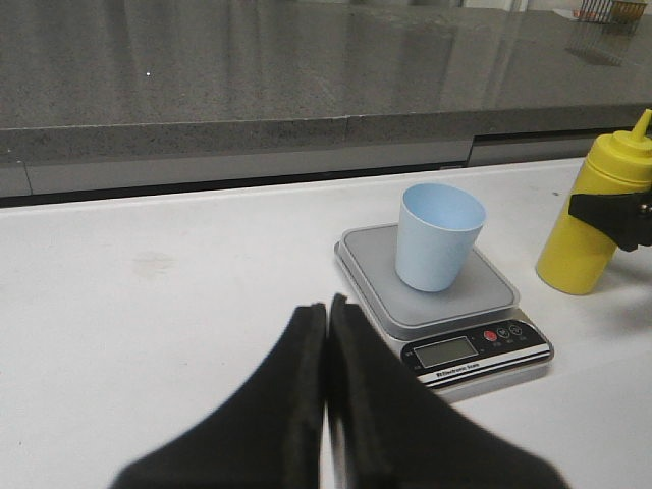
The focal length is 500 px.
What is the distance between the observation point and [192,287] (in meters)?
0.497

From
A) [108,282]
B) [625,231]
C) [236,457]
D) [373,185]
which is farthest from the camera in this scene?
[373,185]

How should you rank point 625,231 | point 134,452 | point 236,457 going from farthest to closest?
1. point 625,231
2. point 134,452
3. point 236,457

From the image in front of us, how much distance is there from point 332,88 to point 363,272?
33.0cm

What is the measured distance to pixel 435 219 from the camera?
1.567ft

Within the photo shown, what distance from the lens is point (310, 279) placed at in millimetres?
524

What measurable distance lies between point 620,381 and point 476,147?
15.83 inches

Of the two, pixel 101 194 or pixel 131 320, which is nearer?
pixel 131 320

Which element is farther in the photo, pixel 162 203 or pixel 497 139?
pixel 497 139

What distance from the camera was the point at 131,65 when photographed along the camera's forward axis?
0.701 m

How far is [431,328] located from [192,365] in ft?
0.684

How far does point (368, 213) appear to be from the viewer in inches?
25.09

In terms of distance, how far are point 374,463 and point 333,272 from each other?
47.7 centimetres

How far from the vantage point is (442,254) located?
0.431m

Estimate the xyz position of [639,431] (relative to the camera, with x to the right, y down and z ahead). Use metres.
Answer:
(0.257, 0.172, 0.413)

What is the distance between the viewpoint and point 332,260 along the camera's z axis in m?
0.554

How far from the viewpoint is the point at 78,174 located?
57.8cm

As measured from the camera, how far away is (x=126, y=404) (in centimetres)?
38.5

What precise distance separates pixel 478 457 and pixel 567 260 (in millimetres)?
520

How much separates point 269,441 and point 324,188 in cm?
61.4

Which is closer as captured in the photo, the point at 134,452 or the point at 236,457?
the point at 236,457

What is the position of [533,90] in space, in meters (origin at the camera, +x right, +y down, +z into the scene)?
(0.327, -0.209, 0.798)

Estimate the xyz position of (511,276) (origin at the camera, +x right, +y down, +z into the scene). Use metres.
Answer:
(0.207, 0.061, 0.561)
